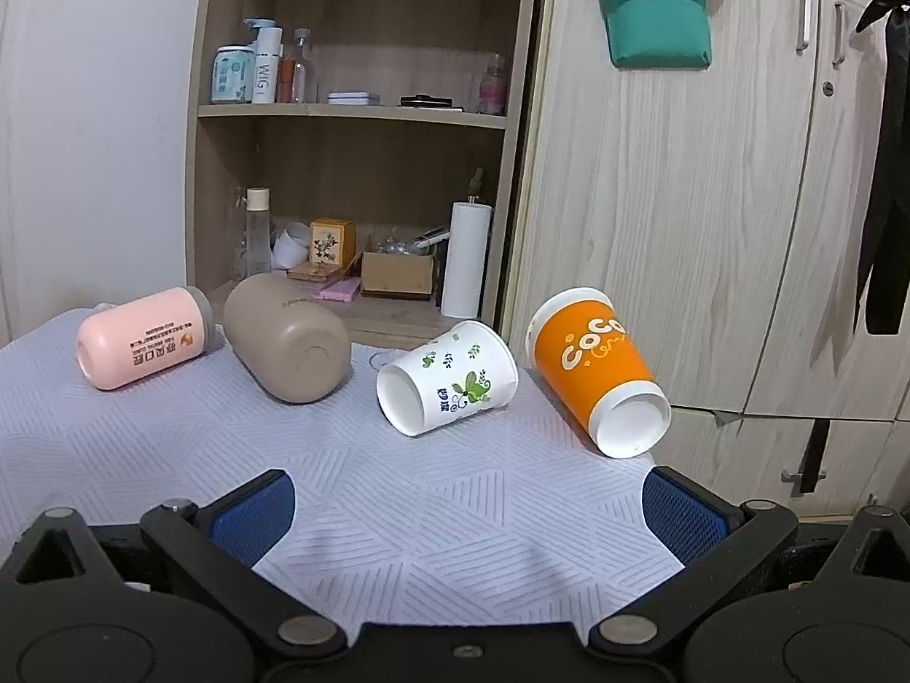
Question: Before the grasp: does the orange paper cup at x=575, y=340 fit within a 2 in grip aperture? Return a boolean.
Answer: False

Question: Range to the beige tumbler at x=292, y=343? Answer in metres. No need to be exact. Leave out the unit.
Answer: 0.36

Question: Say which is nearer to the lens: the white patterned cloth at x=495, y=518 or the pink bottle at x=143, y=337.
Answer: white patterned cloth

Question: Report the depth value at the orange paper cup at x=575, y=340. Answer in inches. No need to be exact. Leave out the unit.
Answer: 16

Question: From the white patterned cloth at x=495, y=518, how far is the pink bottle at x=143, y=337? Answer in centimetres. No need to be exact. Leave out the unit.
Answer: 29

